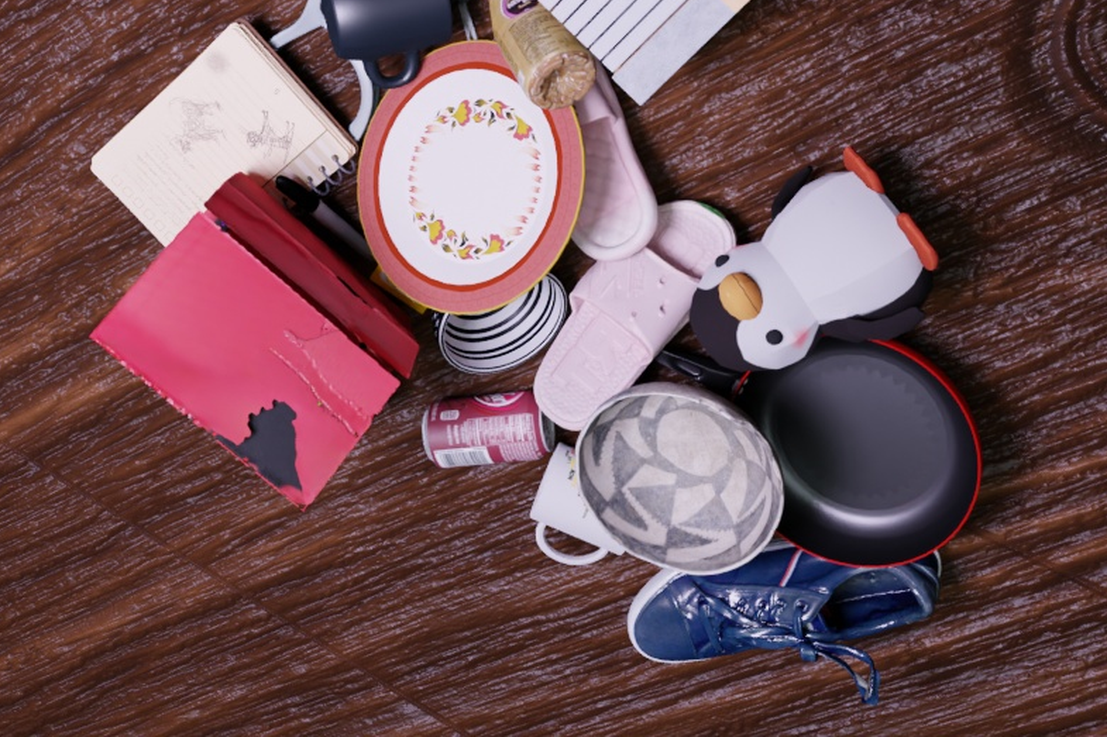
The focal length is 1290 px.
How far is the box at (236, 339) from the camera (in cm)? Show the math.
Edge pixels: (162, 250), (370, 427)
True size across the line of sight ≈ 21.8 cm
Size in pixels = √((370 − 162)² + (427 − 250)²) = 273 px
Distance = focal length × true size / size in pixels = 1290 × 21.8 / 273 = 103.0 cm
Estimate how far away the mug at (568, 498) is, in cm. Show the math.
Edge pixels: (557, 444), (614, 554)
True size across the line of sight ≈ 11.5 cm
Size in pixels = √((614 − 557)² + (554 − 444)²) = 124 px
Distance = focal length × true size / size in pixels = 1290 × 11.5 / 124 = 119.6 cm
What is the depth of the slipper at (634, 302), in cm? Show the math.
Edge pixels: (713, 210), (540, 409)
True size across the line of sight ≈ 22.7 cm
Size in pixels = √((713 − 540)² + (409 − 210)²) = 264 px
Distance = focal length × true size / size in pixels = 1290 × 22.7 / 264 = 110.9 cm
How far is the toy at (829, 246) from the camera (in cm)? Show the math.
Edge pixels: (716, 362), (904, 213)
True size across the line of sight ≈ 19.4 cm
Size in pixels = √((904 − 716)² + (362 − 213)²) = 240 px
Distance = focal length × true size / size in pixels = 1290 × 19.4 / 240 = 104.3 cm
